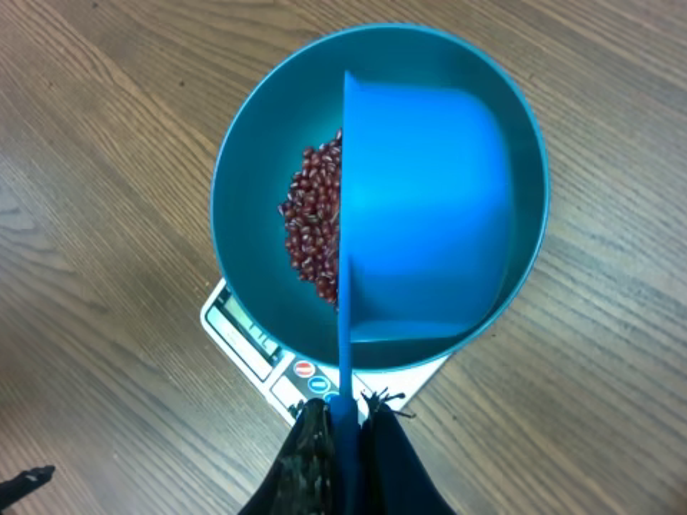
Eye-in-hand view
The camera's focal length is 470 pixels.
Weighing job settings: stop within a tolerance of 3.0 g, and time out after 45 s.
Which is the closer of the two, the spot at pixel x=659, y=468 or the spot at pixel x=173, y=394?
Answer: From the camera's viewpoint, the closer of the spot at pixel x=659, y=468 and the spot at pixel x=173, y=394 is the spot at pixel x=659, y=468.
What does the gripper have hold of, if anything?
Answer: The handle of a blue scoop
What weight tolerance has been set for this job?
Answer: 3.0 g
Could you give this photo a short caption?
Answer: Scooping red beans on a kitchen scale
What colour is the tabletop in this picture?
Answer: The tabletop is brown.
